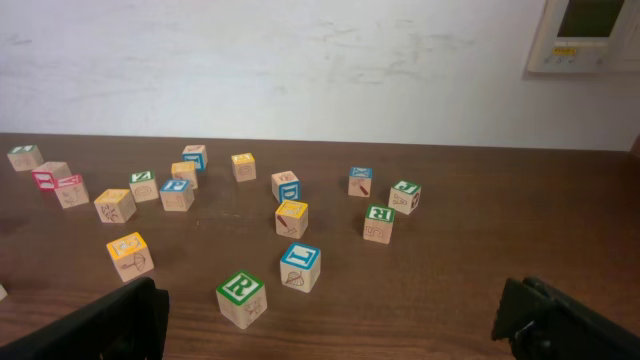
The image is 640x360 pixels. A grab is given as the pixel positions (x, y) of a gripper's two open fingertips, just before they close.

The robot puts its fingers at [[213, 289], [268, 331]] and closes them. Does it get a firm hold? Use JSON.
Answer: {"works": true}

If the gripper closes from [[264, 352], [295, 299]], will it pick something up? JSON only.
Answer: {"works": false, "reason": "misses"}

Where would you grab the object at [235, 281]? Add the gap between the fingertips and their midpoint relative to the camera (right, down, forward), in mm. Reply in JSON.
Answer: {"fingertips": [[208, 312], [277, 307]], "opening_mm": 60, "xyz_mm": [-65, 114, 283]}

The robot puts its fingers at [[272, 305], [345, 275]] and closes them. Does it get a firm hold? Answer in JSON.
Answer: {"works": false, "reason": "slips"}

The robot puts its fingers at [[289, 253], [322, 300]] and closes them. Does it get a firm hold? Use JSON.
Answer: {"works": true}

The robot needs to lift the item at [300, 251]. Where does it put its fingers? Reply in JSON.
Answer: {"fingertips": [[277, 268], [326, 284]]}

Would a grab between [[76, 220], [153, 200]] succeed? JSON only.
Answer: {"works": true}

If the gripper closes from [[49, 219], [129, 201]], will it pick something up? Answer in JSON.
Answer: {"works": false, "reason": "finger_hits_object"}

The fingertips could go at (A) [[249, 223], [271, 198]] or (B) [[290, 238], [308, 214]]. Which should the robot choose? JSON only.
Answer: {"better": "B", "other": "misses"}

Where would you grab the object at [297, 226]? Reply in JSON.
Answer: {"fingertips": [[272, 219], [313, 229]]}

